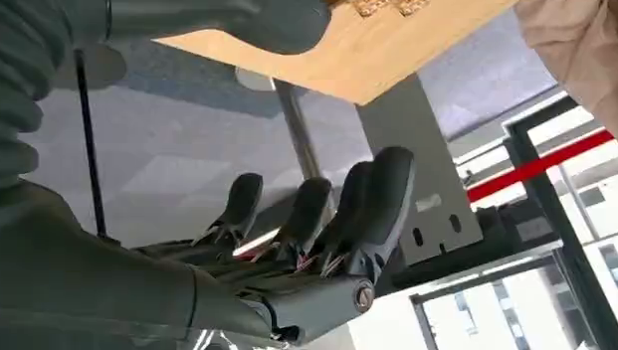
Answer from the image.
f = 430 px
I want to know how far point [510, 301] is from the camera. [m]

3.36 m

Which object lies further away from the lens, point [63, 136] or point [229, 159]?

point [229, 159]

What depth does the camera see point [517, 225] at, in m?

1.04 m

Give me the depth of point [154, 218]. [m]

3.05 m

